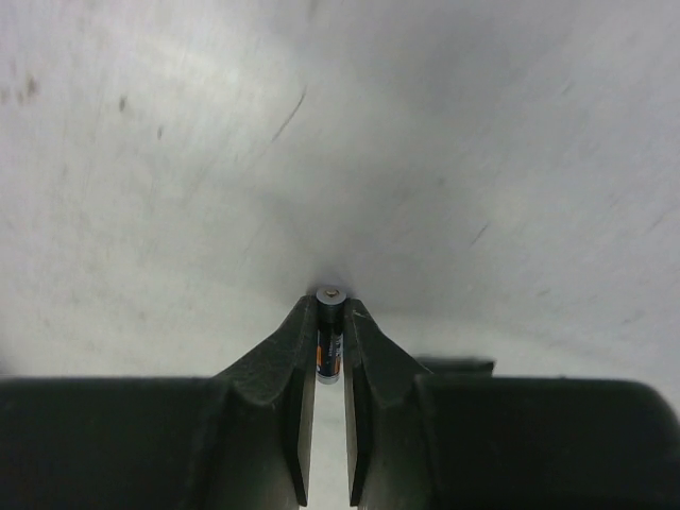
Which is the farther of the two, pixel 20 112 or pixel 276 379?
pixel 20 112

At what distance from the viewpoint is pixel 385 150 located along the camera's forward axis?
0.116 meters

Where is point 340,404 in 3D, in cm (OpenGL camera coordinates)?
(0.1, -6.7, -18.5)

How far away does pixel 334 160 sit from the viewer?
0.119m

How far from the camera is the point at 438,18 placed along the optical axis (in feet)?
0.318

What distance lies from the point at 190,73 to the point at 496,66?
7.7 centimetres

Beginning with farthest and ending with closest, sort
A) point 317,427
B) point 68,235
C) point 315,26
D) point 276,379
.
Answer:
point 317,427 > point 68,235 > point 315,26 > point 276,379

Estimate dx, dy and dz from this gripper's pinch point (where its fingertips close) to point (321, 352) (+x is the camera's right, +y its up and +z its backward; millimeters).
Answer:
(-3, -17, -4)

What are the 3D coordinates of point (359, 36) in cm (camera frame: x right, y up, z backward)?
(0.5, 5.2, -10.0)

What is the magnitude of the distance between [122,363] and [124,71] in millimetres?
119

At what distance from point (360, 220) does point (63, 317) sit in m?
0.120

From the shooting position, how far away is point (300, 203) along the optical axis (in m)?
0.127

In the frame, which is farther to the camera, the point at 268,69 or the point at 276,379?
the point at 268,69

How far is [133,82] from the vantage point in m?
0.107

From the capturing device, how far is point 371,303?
150 mm

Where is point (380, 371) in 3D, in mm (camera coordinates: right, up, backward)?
(8, -23, -81)

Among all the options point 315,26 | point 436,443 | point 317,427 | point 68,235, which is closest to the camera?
point 436,443

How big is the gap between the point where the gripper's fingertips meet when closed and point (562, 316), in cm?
8.4

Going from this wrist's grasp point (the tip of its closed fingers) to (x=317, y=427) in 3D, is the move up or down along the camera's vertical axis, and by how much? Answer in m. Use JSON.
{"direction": "down", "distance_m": 0.063}

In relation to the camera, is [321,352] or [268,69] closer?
[268,69]

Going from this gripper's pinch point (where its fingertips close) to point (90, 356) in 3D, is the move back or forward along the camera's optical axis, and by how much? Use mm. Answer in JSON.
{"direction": "forward", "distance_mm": 22}

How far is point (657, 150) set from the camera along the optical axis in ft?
0.374

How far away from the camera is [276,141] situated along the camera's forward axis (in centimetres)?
11.6

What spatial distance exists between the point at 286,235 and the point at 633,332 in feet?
0.438

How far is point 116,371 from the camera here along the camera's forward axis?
176 millimetres

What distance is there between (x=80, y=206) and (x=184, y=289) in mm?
42
